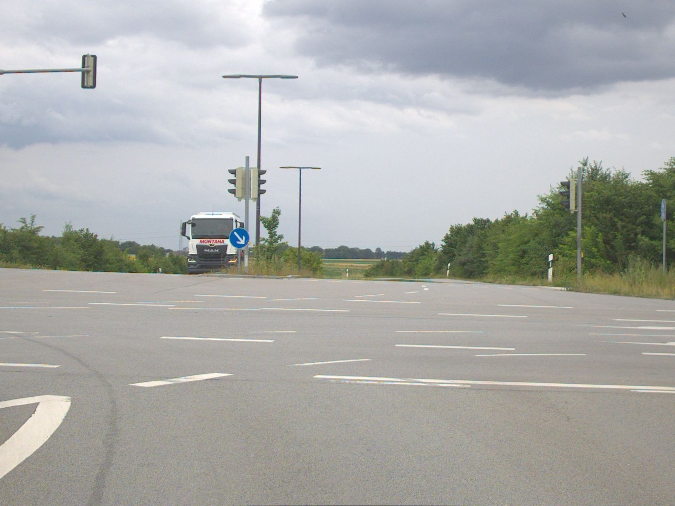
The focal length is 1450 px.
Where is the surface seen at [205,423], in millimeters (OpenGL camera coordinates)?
(-988, -1270, -10834)

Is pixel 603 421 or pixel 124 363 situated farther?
pixel 124 363

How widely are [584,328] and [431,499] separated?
14165mm

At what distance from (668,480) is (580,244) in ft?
133

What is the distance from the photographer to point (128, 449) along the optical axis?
9.73 metres

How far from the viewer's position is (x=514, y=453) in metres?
10.0

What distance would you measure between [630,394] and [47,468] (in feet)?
21.2

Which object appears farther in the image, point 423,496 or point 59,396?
point 59,396

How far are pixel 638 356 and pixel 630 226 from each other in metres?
32.1

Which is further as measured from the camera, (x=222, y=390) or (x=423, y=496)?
(x=222, y=390)

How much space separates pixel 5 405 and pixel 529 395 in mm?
4799

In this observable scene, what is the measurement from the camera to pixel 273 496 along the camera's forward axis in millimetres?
8174

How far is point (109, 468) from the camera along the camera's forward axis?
8.98m

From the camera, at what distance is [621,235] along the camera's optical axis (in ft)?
161

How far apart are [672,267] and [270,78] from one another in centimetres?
1643

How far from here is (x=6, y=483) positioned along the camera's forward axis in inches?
329

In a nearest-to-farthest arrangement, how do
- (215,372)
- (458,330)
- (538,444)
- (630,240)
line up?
1. (538,444)
2. (215,372)
3. (458,330)
4. (630,240)

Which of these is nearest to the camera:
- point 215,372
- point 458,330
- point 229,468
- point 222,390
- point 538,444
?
point 229,468

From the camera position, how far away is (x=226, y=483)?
8563 millimetres

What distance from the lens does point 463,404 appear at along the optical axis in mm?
12581

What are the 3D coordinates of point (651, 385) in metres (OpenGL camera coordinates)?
(3.12, -1.31, -14.37)

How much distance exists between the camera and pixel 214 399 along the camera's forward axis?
12.2m

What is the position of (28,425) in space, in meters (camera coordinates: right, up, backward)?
(-2.26, -1.25, -10.60)
